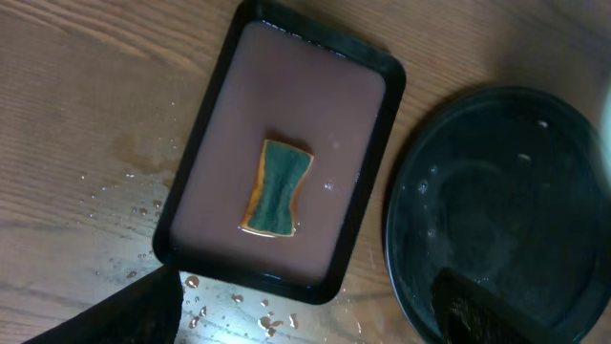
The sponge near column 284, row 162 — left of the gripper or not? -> Yes
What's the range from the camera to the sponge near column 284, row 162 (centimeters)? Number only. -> 32.2
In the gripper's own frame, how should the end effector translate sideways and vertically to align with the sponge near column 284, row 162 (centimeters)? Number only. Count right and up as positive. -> -2.3, -6.1
